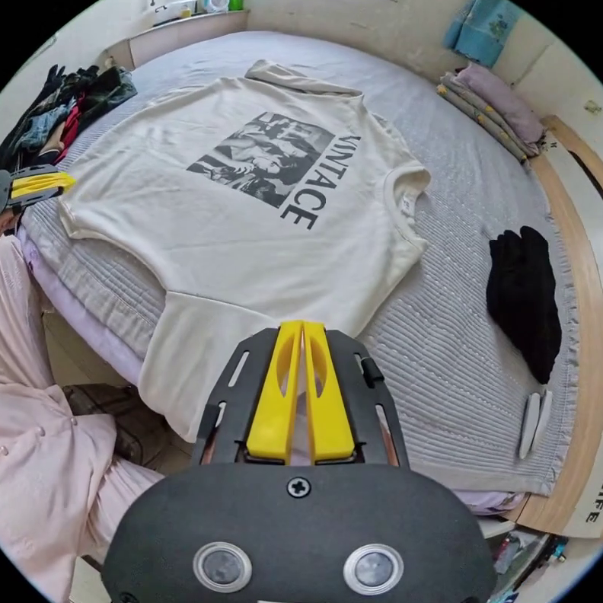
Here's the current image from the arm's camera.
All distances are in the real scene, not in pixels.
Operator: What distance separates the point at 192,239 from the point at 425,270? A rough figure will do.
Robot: My estimate is 30 cm.
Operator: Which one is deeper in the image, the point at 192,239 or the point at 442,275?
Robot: I think the point at 442,275.
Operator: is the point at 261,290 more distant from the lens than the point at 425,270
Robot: no
